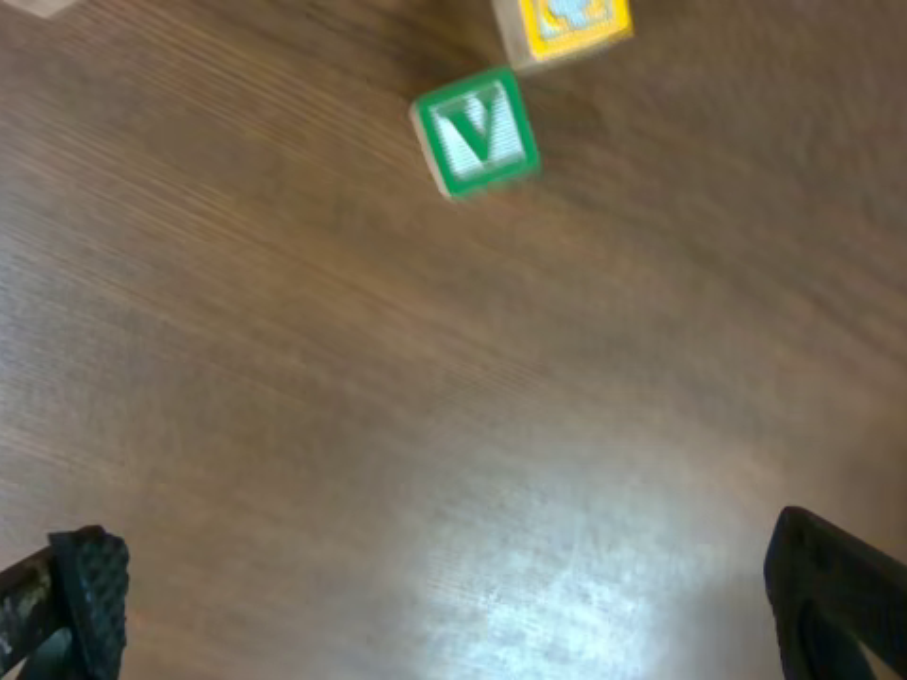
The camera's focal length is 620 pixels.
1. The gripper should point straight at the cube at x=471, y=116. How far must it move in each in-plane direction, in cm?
Right: 1.3 cm, then up: 5.2 cm
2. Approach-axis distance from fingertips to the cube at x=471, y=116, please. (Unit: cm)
12.0 cm
